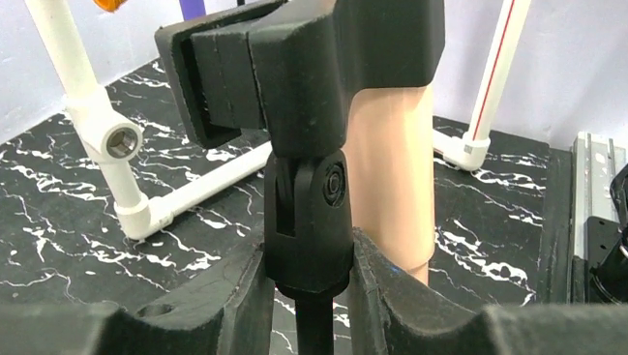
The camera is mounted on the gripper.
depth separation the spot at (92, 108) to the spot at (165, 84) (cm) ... 39.4
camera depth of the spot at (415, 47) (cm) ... 11.3
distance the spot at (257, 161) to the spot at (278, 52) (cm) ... 45.6
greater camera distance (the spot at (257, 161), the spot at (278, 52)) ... spot at (257, 161)
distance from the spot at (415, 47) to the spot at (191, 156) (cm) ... 50.0
